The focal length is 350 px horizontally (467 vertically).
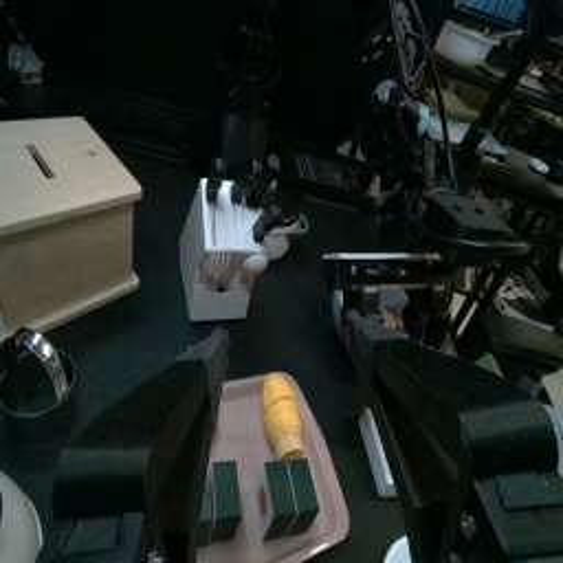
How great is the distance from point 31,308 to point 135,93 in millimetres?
522

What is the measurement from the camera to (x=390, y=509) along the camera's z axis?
0.343 meters

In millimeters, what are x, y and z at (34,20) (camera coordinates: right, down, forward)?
(-481, -382, 661)

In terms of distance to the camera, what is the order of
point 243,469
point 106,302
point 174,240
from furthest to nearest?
point 174,240
point 106,302
point 243,469

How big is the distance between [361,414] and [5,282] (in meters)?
0.376

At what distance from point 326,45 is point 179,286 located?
53.5 centimetres

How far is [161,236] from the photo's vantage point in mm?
497

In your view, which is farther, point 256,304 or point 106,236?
point 256,304

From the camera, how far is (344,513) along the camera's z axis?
0.318m

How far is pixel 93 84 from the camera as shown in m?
0.726

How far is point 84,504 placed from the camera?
0.225 ft

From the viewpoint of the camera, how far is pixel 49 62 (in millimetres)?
700

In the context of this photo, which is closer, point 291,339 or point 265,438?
point 265,438

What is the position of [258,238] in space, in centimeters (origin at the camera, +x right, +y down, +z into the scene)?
(-2.7, -3.8, 38.3)

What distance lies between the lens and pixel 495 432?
7.2 centimetres

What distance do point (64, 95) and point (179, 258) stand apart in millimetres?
437

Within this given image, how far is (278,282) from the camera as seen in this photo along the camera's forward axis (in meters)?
0.510

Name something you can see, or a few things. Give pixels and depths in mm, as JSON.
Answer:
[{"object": "wooden box", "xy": [58, 210], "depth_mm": 318}, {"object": "metal bowl", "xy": [27, 374], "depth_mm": 301}, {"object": "white holder", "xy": [221, 256], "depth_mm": 374}, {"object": "pink tray", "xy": [333, 522], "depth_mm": 312}]
